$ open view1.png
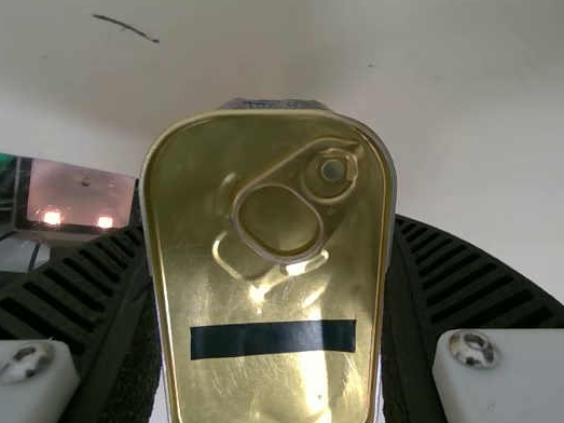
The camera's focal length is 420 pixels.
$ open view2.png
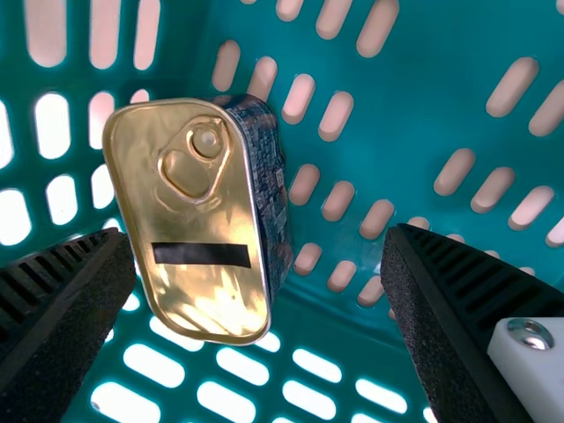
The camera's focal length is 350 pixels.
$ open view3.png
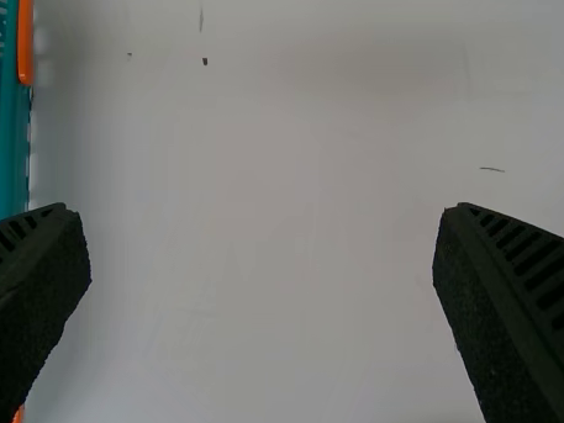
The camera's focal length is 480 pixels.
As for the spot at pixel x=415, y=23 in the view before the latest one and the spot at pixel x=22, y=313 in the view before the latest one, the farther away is the spot at pixel x=415, y=23 in the view before the latest one.
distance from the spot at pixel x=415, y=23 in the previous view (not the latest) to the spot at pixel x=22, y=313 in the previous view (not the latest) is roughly 15.2 centimetres
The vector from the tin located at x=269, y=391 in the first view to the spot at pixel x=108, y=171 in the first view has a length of 10.6 centimetres.
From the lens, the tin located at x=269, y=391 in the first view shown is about 10.7 centimetres away.
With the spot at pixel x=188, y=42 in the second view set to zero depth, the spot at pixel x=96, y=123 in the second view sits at -2.1 centimetres.
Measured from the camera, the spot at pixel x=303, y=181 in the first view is 9.5 centimetres away.
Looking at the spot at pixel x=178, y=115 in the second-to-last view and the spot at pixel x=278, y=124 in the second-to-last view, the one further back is the spot at pixel x=278, y=124 in the second-to-last view.
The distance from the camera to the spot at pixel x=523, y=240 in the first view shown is 21.6 centimetres.
